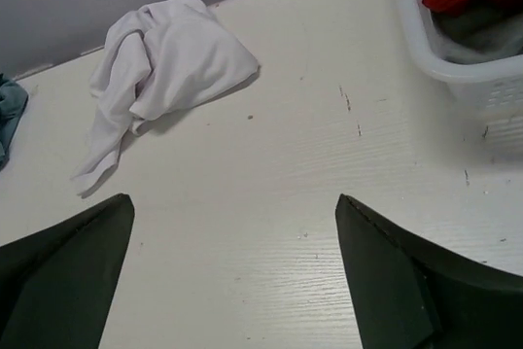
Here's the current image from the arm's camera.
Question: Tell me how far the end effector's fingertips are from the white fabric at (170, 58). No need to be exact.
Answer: Approximately 36 centimetres.

